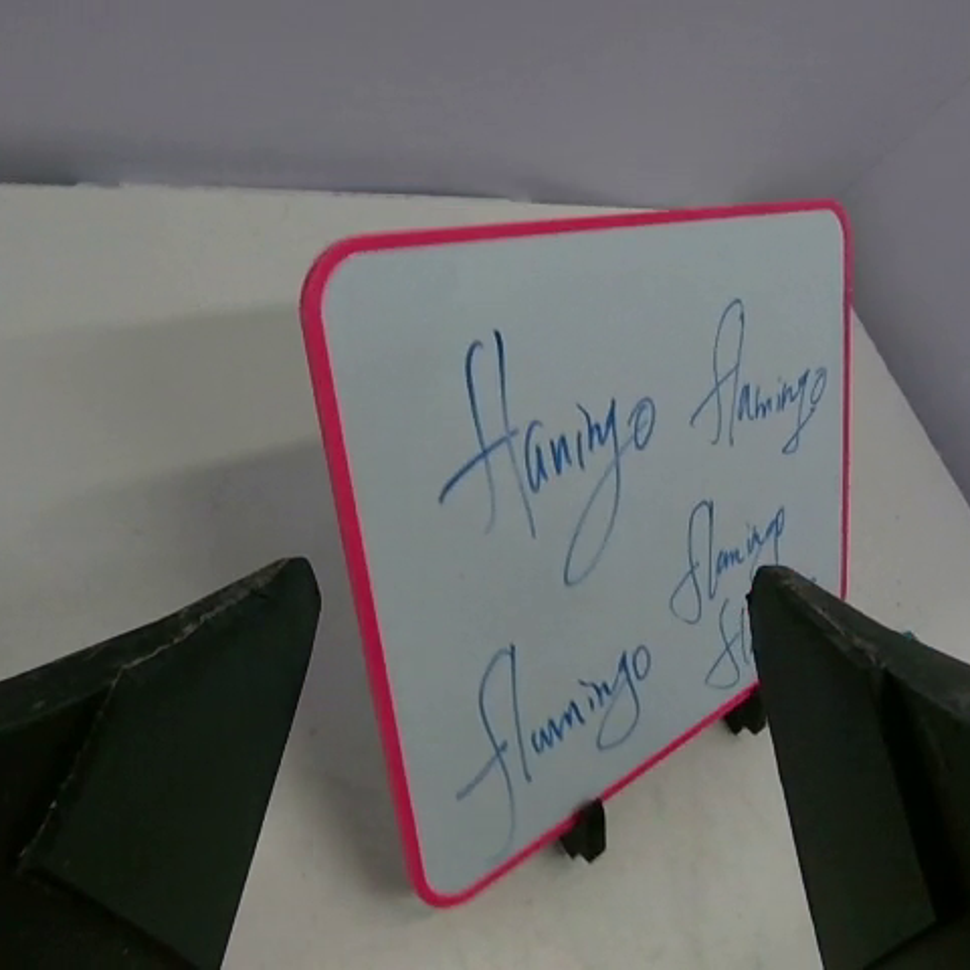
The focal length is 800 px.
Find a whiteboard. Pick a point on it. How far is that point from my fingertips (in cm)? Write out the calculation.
Where the fingertips would meet: at (528, 582), depth ≈ 14.9 cm
Whiteboard: at (587, 415), depth ≈ 34.8 cm
Ahead = object depth - fingertip depth = 34.8 - 14.9 = 19.9 cm
Right of the fingertips ≈ 1.9 cm
Down from the fingertips ≈ -5.0 cm
Distance = √(ahead² + right² + down²) = √(19.9² + 1.9² + (-5.0)²) = 20.6 cm
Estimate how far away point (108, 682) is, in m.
0.088
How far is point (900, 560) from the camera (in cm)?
67.4
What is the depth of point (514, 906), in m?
0.382
